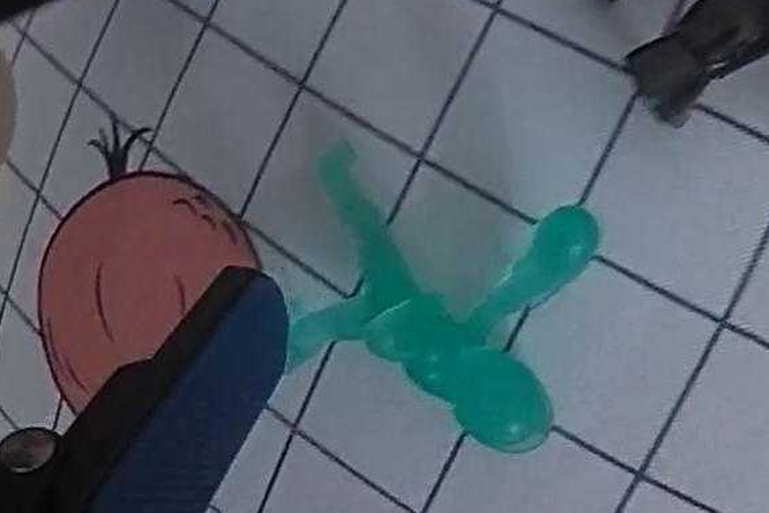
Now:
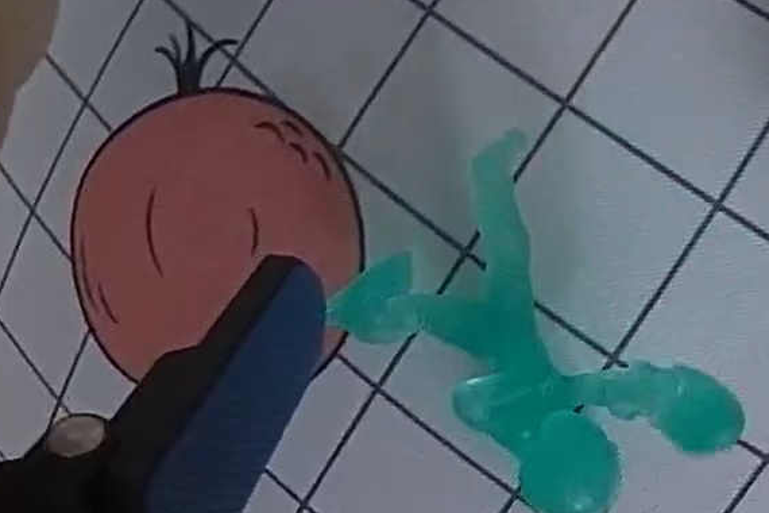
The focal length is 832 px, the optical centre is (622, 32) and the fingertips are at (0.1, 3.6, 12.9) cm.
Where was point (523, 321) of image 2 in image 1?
[406, 362]
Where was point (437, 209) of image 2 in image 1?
[325, 264]
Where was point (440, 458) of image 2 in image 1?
[355, 488]
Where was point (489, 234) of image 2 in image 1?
[370, 282]
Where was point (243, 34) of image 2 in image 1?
[156, 122]
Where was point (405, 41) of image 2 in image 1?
[284, 114]
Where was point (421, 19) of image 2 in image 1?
[296, 93]
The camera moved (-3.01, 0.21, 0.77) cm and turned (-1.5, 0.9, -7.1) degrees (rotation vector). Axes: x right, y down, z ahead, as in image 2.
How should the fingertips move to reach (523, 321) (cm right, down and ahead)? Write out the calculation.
Match in image 1: (406, 362)
Lens distortion: too large to triangulate
Depth by eye ≈ 12.6 cm
Right of the camera ≈ -1.6 cm
Down from the camera ≈ 4.6 cm
From the fingertips = (right, down, depth) − fingertips = (-1.6, 4.6, 12.6) − (0.1, 3.6, 12.9) = (-1.7, 1.0, -0.3) cm
Between the fingers? yes
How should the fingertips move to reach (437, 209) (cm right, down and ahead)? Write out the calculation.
Match in image 1: (325, 264)
Lens distortion: too large to triangulate
Depth by eye ≈ 13.2 cm
Right of the camera = (x − centre x) × depth / focal length = (437 − 622) × 13.2 / 832 = -2.9 cm
Down from the camera = (y − centre y) × depth / focal length = (209 − 32) × 13.2 / 832 = 2.8 cm
From the fingertips = (right, down, depth) − fingertips = (-2.9, 2.8, 13.2) − (0.1, 3.6, 12.9) = (-3.0, -0.8, 0.3) cm
Between the fingers? maybe
